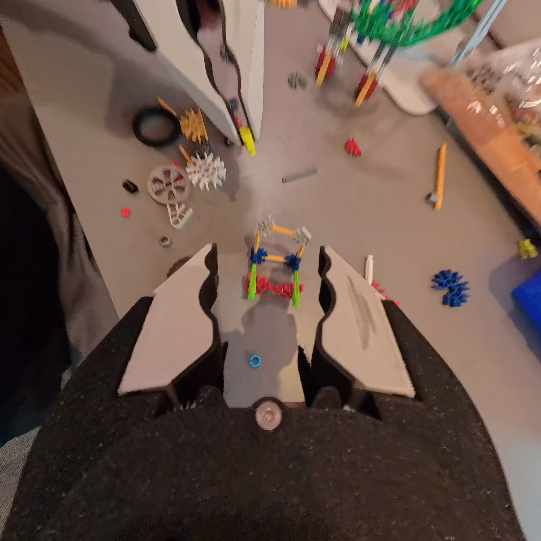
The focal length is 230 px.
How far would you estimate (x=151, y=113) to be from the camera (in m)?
0.234

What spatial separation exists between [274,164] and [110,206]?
165 millimetres

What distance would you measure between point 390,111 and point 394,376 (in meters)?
0.329

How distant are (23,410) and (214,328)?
347 millimetres

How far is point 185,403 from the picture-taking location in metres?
0.066

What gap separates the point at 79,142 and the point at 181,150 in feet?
0.316

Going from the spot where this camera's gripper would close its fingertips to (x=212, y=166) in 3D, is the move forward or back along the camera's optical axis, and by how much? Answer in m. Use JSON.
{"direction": "forward", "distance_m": 0.076}

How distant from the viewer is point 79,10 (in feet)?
0.831

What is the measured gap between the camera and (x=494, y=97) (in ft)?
0.926

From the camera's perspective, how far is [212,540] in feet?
0.119

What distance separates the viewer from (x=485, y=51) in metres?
0.324

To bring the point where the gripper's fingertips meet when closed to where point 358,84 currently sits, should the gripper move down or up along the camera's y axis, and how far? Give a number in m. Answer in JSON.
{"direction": "up", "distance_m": 0.215}

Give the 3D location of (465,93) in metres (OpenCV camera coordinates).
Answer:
(0.239, -0.217, 0.278)

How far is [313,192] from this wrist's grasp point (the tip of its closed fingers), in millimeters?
119

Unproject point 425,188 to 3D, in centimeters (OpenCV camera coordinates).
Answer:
(17.6, -9.3, 25.8)

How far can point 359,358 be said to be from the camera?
68mm

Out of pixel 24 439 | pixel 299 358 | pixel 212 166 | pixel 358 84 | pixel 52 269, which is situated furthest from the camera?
pixel 24 439

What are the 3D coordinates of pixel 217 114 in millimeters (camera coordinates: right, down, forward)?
(-33, -97, 141)

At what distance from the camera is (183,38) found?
122 mm

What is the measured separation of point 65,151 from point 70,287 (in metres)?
0.147

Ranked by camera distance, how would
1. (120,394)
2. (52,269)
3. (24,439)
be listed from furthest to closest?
(24,439) > (52,269) > (120,394)

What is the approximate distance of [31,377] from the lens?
9.32 inches

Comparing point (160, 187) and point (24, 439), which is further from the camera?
point (24, 439)

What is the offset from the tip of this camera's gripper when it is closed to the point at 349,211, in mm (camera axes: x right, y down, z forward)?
(83, -47, 87)

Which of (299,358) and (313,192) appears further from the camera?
(313,192)

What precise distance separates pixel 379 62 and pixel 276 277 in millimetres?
311
